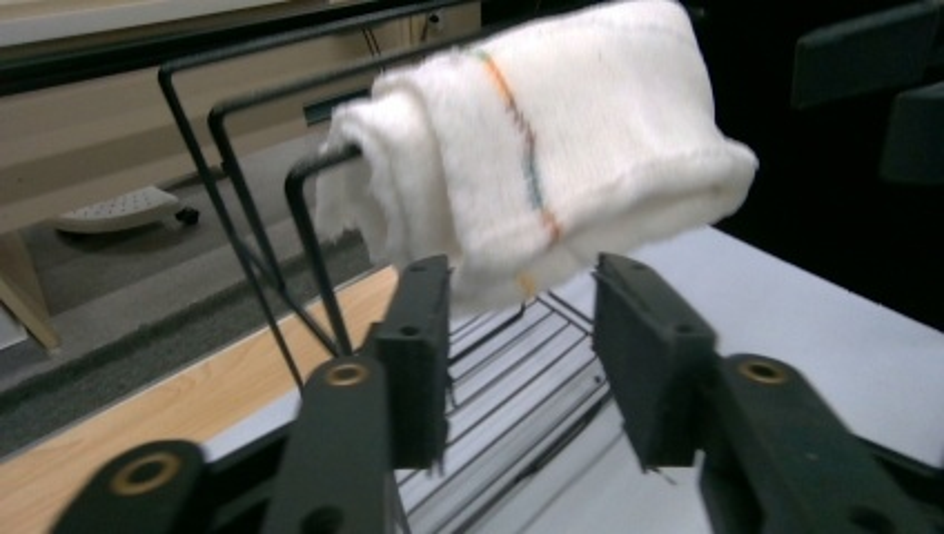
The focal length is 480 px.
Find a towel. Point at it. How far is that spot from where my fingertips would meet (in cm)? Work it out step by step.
Where the fingertips would meet: at (516, 294), depth ≈ 11.2 cm
Towel: at (553, 156), depth ≈ 13.5 cm
Forward = object depth − fingertip depth = 13.5 − 11.2 = 2.3 cm
Right of the fingertips ≈ 1.2 cm
Down from the fingertips ≈ -3.7 cm
Distance = √(forward² + right² + down²) = √(2.3² + 1.2² + (-3.7)²) = 4.5 cm
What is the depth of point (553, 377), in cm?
38.2
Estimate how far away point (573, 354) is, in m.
0.400
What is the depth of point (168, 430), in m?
0.367
